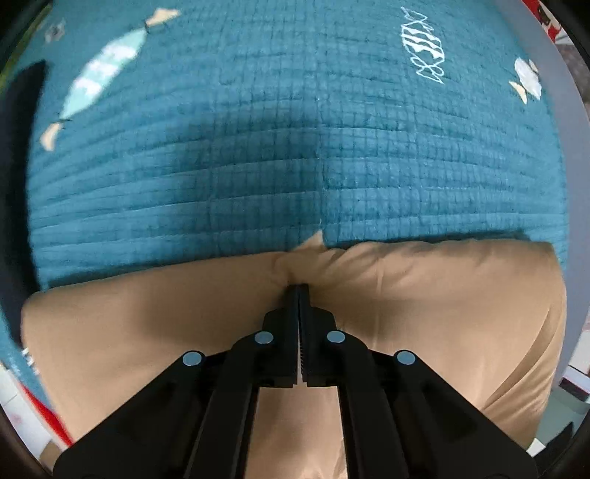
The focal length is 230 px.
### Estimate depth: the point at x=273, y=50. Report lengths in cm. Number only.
10.3

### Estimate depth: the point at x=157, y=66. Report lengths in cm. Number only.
9.7

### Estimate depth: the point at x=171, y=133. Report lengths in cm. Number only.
10.5

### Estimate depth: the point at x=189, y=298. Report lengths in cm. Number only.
10.4

